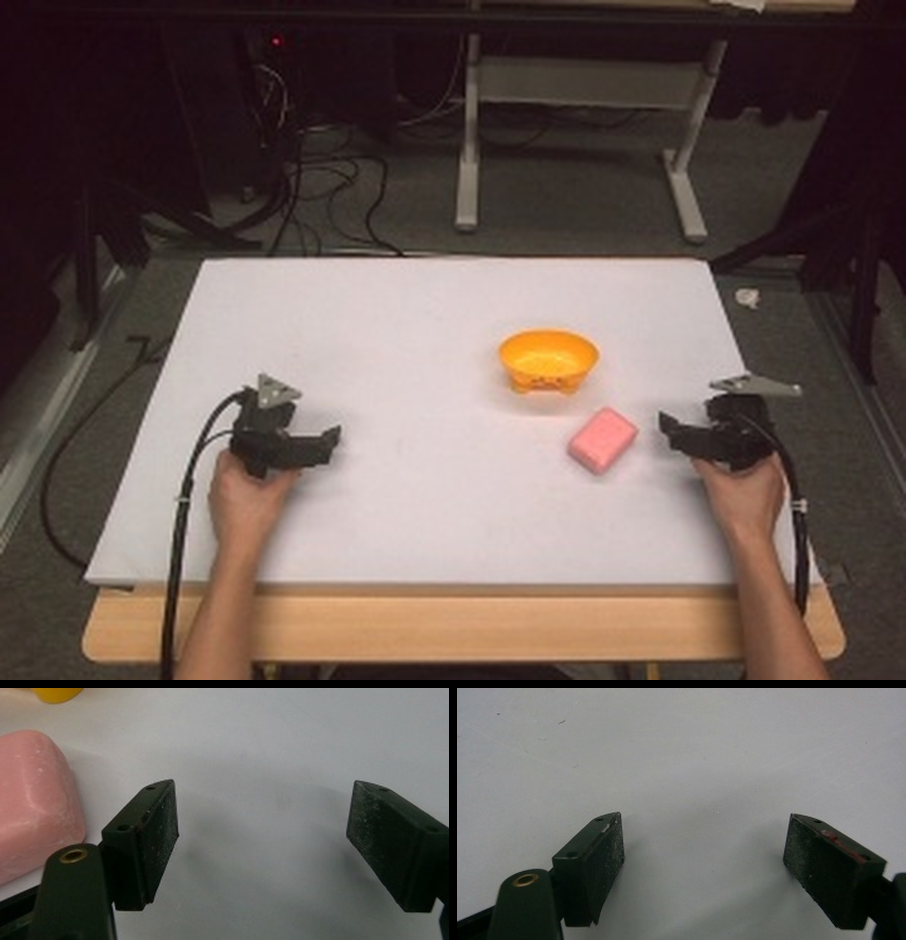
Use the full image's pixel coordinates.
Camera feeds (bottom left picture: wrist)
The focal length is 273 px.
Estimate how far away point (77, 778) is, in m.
0.130
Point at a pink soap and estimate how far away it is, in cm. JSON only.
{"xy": [19, 805], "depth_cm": 9.2}
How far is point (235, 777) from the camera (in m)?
0.129
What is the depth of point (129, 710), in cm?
15.3
